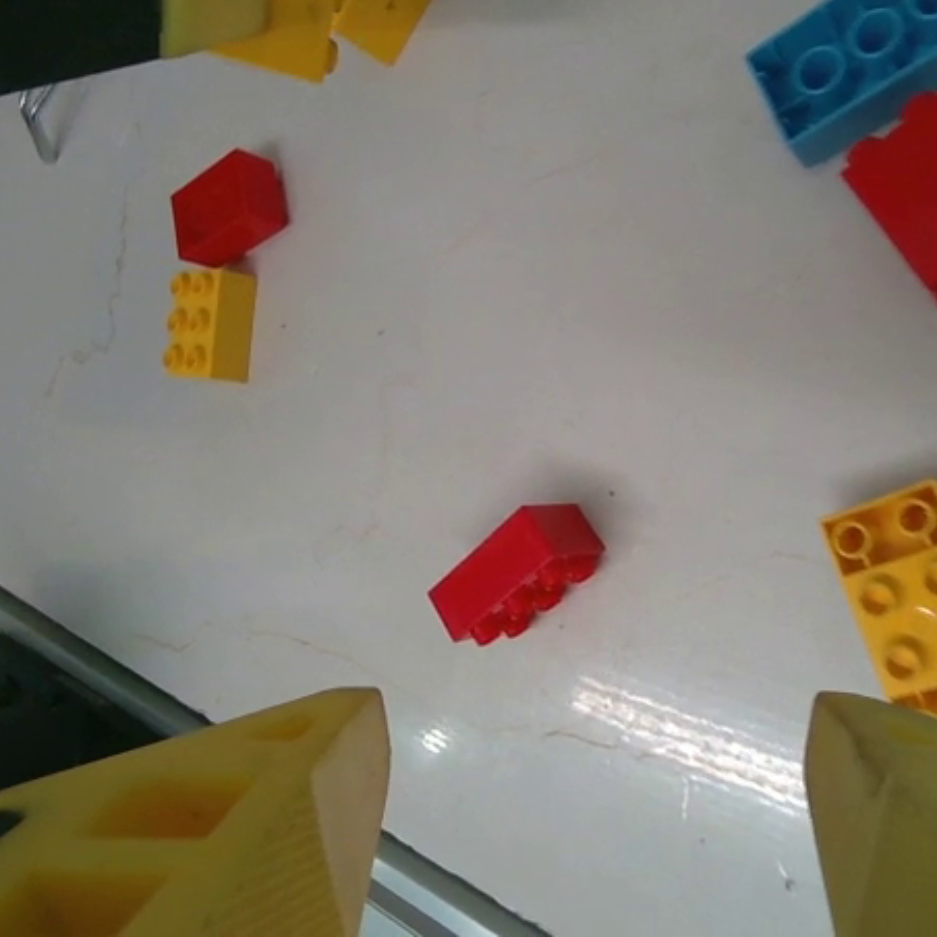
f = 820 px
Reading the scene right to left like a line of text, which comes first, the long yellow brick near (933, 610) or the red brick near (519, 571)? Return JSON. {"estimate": "the long yellow brick"}
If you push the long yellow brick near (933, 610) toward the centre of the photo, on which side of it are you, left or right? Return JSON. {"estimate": "right"}
